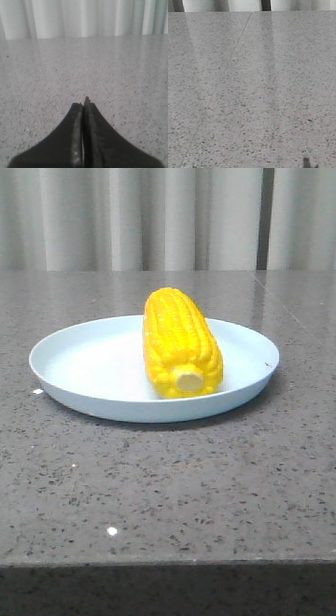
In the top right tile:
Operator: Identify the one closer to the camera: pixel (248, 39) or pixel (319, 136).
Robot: Pixel (319, 136) is nearer the lens.
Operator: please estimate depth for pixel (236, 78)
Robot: It's 19.7 inches away.
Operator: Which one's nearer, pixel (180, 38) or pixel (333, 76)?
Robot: Pixel (333, 76) is the nearer one.
